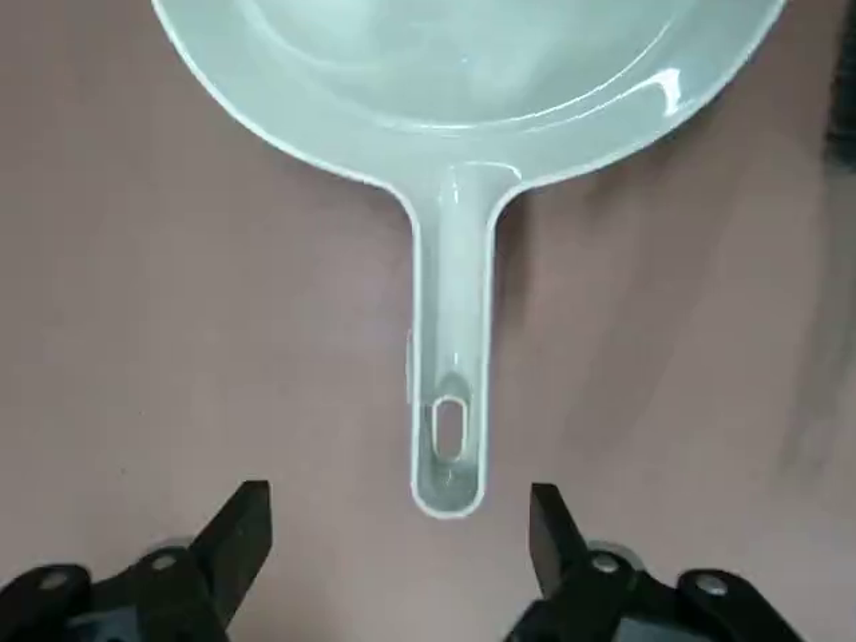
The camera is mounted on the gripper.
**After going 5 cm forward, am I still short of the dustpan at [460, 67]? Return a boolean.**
true

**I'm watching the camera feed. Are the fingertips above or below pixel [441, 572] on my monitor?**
In the picture, the fingertips are above pixel [441, 572].

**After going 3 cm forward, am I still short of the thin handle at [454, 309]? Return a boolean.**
true

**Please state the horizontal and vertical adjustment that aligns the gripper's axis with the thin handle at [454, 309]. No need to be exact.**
The in-plane displacement from the gripper axis to the thin handle at [454, 309] amounts to 2 cm right and 5 cm up.

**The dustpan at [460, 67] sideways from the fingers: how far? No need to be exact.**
In the left-right direction, the dustpan at [460, 67] is displaced from the claw by 2 cm right.

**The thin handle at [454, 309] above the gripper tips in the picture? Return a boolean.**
True.

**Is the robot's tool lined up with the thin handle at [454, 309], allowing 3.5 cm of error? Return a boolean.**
false

